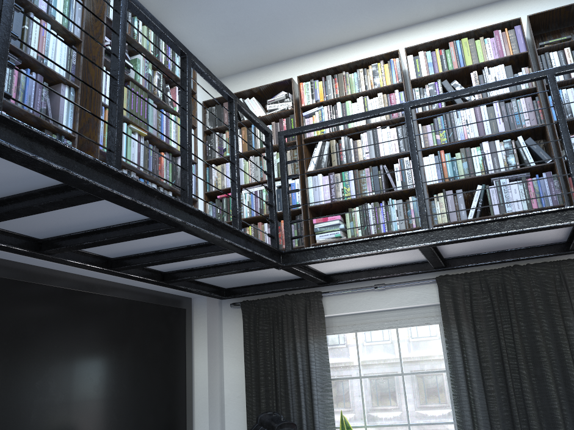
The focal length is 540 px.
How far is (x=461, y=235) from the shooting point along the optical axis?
9.97 ft

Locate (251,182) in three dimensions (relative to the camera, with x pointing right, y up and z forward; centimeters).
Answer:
(-29, 27, 442)

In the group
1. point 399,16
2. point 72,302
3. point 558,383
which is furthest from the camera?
point 399,16

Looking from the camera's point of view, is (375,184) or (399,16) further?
(399,16)

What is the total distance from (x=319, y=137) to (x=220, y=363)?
1963mm

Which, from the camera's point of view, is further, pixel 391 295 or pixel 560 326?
pixel 391 295

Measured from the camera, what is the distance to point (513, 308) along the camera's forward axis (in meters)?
3.59

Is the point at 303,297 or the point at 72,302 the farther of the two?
the point at 303,297

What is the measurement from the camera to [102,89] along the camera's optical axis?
10.0ft

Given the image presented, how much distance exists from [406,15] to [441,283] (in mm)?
2205

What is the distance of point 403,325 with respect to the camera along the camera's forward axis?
4.05 meters

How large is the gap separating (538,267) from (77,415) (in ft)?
9.79

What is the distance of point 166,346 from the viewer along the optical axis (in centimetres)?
390

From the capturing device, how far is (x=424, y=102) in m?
3.31

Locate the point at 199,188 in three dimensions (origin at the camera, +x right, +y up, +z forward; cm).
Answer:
(-73, 22, 449)

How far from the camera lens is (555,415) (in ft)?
10.9

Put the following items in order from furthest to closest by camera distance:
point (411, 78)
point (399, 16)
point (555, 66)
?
point (399, 16), point (411, 78), point (555, 66)

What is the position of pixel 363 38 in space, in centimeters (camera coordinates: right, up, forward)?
(66, 154, 466)

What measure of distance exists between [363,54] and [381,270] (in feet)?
6.21

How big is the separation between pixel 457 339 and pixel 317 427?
3.88ft

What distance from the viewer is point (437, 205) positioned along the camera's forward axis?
3.79 metres

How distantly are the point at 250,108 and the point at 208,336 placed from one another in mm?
1912

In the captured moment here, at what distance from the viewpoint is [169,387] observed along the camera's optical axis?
386 centimetres
